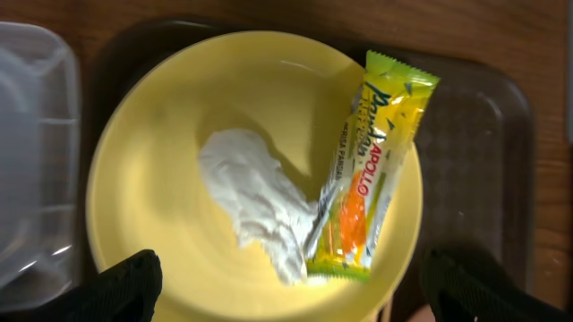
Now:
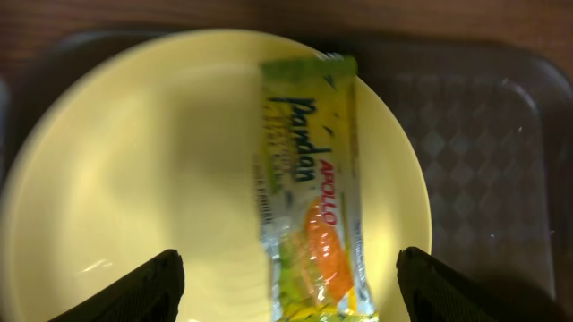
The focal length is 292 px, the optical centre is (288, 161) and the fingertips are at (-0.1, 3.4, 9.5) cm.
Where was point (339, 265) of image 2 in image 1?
[357, 226]
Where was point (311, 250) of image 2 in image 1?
[342, 210]
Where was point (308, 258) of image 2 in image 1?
[339, 215]
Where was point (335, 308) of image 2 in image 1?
[343, 258]
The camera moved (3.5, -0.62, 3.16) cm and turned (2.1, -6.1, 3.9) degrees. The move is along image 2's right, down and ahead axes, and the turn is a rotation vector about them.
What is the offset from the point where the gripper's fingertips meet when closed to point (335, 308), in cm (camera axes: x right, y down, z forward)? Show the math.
Match in image 1: (343, 258)
Lens distortion: small
Corrected for the turn = (343, 258) rotated by (-2.1, 6.1, -3.9) degrees = (384, 268)
Parallax in x = 384 − 335 = 49 px
Pixels from centre = 384 − 288 = 96 px
Depth = (focal length × move right − pixels from centre × move ahead) / parallax = (292 × 3.5 − 96 × 3.16) / 49 = (1022 − 303.36) / 49 = 718.64 / 49 = 14.7 cm
Right of the camera = (x − centre x) × depth / focal length = (335 − 288) × 14.7 / 292 = 2.4 cm
Down from the camera = (y − centre y) × depth / focal length = (308 − 161) × 14.7 / 292 = 7.4 cm
From the fingertips = (right, down, depth) − fingertips = (2.4, 7.4, 14.7) − (-0.1, 3.4, 9.5) = (2.5, 4.0, 5.2) cm
Between the fingers? no
